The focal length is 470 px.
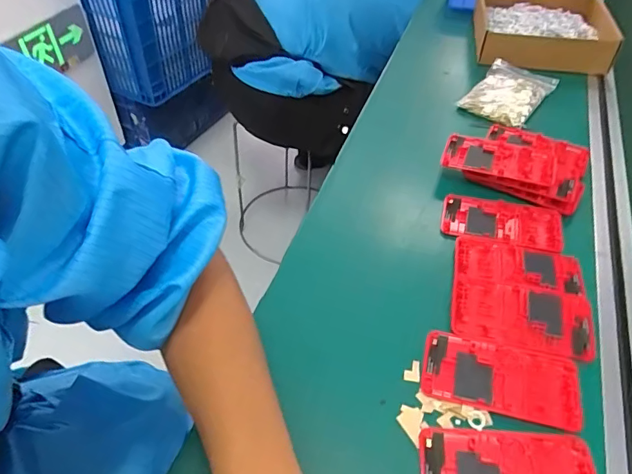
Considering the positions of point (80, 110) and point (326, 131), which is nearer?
point (80, 110)

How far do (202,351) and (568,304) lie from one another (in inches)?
12.95

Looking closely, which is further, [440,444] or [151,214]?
[440,444]

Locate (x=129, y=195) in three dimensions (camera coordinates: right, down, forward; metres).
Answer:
(-0.110, -0.025, 0.277)

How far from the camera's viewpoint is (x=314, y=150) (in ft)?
3.402

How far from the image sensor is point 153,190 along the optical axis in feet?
0.953

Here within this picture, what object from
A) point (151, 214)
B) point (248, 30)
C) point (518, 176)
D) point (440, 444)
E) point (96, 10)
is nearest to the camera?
point (151, 214)

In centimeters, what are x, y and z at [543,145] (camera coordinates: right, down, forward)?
(29.3, -11.8, 60.3)

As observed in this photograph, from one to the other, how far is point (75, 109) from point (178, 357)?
0.177m

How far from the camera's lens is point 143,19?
127.8cm

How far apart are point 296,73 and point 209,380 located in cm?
77.1

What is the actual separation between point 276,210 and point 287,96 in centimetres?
74.4

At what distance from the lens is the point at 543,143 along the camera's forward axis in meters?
0.604

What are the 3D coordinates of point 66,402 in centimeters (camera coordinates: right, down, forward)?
(-22.8, 15.1, 42.7)

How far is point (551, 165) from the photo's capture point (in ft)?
1.709

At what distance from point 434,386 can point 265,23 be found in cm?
82.3

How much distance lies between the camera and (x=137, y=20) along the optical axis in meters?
1.279

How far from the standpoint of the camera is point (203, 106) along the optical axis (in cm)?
136.2

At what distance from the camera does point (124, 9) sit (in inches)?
47.50

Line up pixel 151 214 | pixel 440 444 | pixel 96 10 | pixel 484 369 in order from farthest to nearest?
pixel 96 10
pixel 484 369
pixel 440 444
pixel 151 214

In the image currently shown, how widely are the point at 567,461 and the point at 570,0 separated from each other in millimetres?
789

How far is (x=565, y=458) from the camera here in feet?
1.121

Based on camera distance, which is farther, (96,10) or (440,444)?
(96,10)
